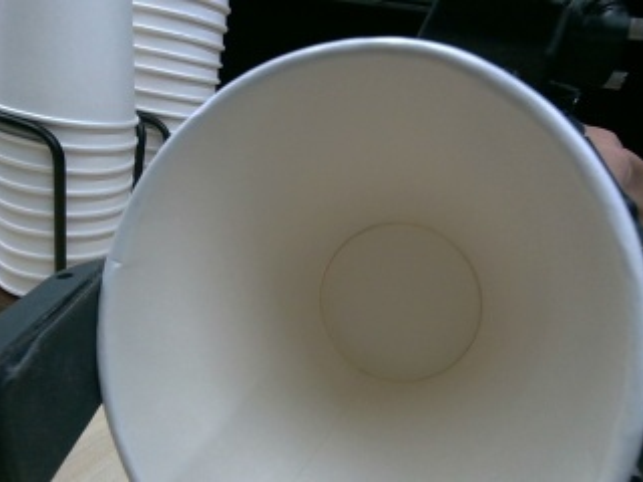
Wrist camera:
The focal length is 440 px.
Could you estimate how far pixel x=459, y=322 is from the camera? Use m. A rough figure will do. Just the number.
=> 0.11
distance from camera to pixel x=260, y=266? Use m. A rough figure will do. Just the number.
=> 0.10
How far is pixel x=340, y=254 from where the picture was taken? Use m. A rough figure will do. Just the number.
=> 0.12
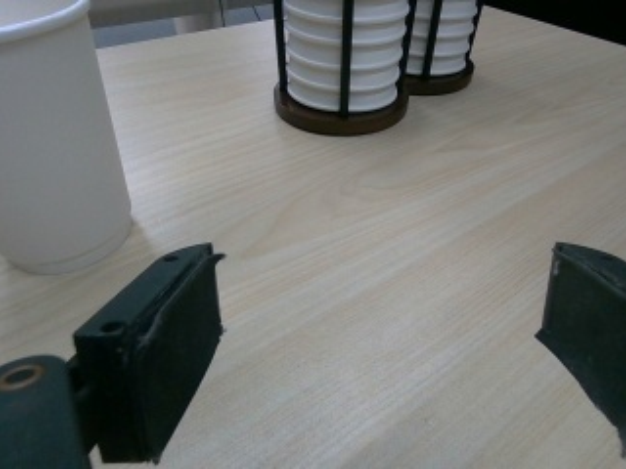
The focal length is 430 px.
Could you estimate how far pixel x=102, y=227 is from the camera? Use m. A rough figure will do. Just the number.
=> 0.21
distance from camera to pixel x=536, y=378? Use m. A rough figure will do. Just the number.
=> 0.16
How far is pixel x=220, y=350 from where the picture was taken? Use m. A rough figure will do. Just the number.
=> 0.18
